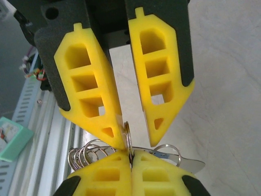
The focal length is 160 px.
**Checking: how far is the point at (199,171) from my camera right now (cm)? Just the number.**
25.0

**Give me the range from the camera to the flat metal blade @ (193,163). Answer in cm. Just the number.**
25.1

**If you measured from the camera, would the point at (201,71) or the point at (152,35) be closer?**
point at (152,35)

**What distance separates the point at (124,114) from the camera (cm)? Just the number.**
31.4

